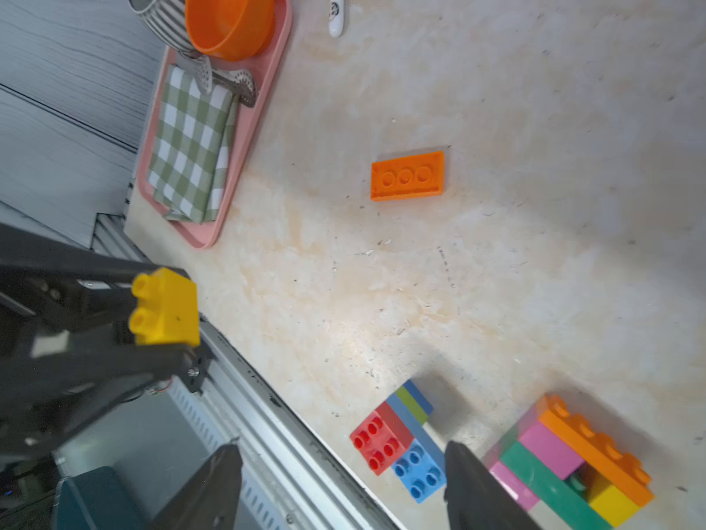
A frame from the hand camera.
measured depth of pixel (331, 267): 12.3 inches
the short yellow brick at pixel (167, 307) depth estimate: 4.6 inches
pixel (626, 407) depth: 7.7 inches
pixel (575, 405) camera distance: 8.2 inches
